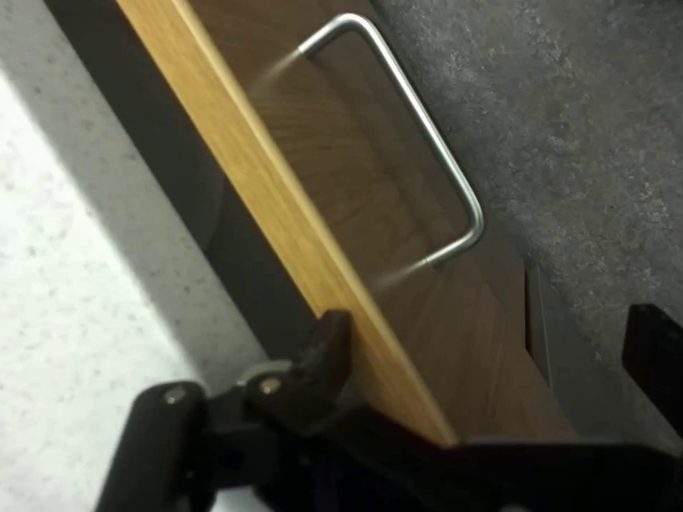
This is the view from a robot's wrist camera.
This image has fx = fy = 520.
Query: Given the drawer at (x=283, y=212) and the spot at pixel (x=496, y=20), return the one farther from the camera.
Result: the spot at pixel (x=496, y=20)
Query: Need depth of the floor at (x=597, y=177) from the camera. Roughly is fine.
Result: 84 cm
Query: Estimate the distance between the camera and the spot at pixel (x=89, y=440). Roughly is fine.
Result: 15 cm
